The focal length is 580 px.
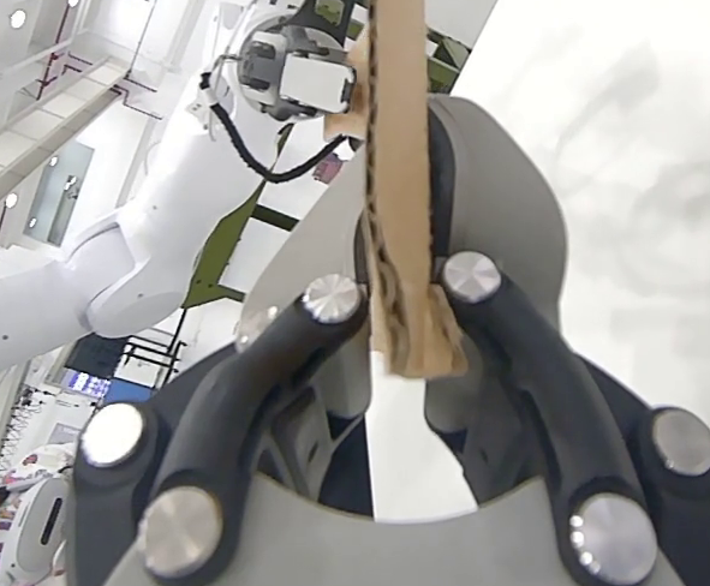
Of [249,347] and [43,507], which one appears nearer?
[249,347]

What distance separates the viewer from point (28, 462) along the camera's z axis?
1.146m

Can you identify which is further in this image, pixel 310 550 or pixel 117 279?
pixel 117 279

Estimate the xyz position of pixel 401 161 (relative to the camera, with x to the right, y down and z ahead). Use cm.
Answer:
(0.7, -2.1, 9.0)

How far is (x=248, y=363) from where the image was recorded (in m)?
0.081

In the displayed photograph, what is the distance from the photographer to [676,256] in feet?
0.941

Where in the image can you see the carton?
(399,7)

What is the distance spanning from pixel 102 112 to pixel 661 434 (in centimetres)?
674.9

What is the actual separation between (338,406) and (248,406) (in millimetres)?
18

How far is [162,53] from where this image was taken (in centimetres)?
591.2

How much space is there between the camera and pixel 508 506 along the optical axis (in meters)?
0.069

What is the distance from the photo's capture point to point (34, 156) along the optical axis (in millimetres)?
5924

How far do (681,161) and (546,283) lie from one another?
10.12 inches

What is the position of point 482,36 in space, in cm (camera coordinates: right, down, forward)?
(14.3, -29.4, 61.3)

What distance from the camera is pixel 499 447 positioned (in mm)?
88

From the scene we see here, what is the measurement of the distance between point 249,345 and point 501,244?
42 millimetres

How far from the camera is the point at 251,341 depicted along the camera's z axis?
0.085 meters
